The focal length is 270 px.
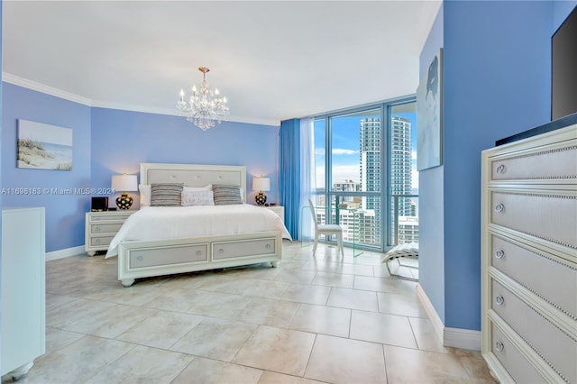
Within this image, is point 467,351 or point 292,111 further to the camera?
point 292,111

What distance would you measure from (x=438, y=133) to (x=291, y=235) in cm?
406

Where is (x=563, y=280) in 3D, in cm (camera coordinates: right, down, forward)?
(100, 32, 98)

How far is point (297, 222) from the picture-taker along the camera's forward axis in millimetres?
5617

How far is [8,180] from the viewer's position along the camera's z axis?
140 inches

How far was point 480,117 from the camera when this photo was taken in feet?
6.00

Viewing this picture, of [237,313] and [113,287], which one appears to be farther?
[113,287]

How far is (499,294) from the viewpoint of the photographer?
1.42 m

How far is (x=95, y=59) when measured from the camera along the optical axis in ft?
10.1

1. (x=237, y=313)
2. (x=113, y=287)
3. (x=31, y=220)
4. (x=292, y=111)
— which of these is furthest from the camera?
(x=292, y=111)

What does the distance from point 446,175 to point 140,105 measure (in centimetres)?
497

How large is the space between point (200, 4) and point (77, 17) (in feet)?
3.67

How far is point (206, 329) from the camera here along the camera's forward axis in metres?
2.08

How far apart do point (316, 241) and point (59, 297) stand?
3291 mm

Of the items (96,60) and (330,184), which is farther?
(330,184)

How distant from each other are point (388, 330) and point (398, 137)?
3.38 meters

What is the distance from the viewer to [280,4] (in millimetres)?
2148

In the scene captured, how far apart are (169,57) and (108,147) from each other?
2601 millimetres

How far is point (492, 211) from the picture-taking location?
1516 millimetres

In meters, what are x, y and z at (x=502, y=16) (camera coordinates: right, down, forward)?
(1.42, -1.16, 1.79)

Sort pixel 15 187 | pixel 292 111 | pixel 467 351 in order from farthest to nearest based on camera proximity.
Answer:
pixel 292 111 → pixel 15 187 → pixel 467 351

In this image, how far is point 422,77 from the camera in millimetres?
2555

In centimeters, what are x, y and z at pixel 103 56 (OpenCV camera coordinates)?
(-205, -150, 298)
